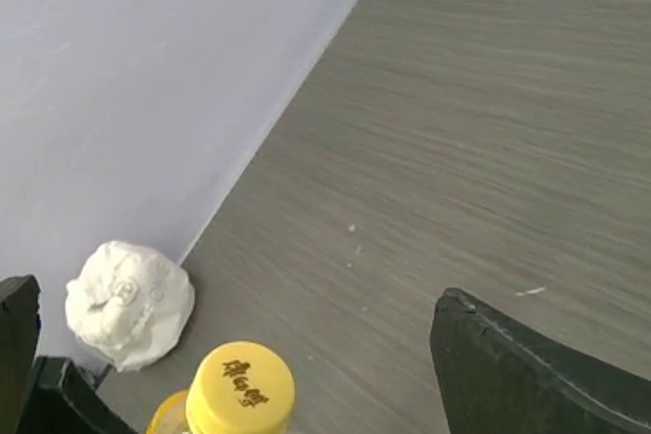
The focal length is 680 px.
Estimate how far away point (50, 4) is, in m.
0.757
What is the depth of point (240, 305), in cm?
77.1
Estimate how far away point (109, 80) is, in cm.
82.2
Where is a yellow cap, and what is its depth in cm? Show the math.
Location: (243, 386)
Opposite edges: (194, 382), (287, 419)
Size in the image = √((287 - 194)² + (419 - 382)²) = 100 px
Physical size ≈ 3.2 cm
Depth = focal length · physical size / size in the image = 680 · 3.2 / 100 = 21.8 cm
